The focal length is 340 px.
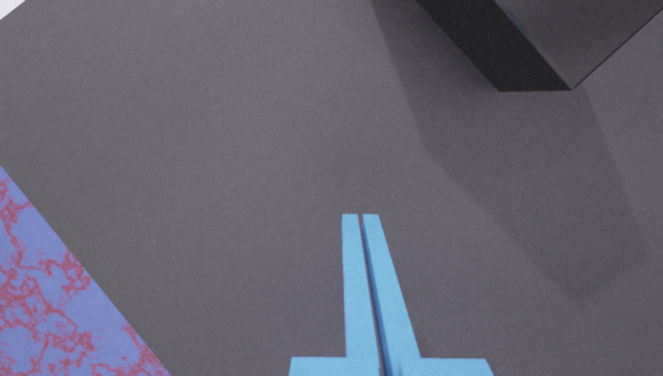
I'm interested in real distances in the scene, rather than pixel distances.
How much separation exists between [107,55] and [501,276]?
24.6 cm

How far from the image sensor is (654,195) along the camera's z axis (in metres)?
0.181

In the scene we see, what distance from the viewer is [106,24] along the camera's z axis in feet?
0.558

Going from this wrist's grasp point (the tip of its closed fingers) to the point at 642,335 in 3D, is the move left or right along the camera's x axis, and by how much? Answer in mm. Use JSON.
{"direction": "right", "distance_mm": 174}

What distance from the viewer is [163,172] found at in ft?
0.621

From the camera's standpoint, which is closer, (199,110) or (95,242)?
(199,110)

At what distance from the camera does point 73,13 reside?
16.9cm

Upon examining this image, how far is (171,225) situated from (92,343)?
1.050 metres

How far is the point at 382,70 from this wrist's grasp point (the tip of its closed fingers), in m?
0.080

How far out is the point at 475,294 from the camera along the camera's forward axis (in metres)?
0.201

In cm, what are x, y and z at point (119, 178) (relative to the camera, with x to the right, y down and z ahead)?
(-12.0, -0.6, 19.1)

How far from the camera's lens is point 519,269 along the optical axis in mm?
196

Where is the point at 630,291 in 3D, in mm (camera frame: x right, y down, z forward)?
(173, 60, 196)

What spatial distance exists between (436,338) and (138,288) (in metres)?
0.187

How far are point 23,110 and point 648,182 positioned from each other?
0.337 m

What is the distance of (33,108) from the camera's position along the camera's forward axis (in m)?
0.183

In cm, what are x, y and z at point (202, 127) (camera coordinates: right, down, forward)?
(-6.9, -3.2, 18.2)

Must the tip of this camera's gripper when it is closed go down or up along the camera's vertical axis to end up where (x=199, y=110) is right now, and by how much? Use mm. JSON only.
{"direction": "up", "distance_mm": 57}

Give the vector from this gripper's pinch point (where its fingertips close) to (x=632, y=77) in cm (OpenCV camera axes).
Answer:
(13.5, -7.0, 2.0)

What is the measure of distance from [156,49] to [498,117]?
0.178 metres

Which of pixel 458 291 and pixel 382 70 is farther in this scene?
pixel 458 291

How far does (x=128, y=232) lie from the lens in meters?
0.200

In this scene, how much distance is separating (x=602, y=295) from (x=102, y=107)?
0.984 ft

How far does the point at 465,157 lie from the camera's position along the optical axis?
0.590ft
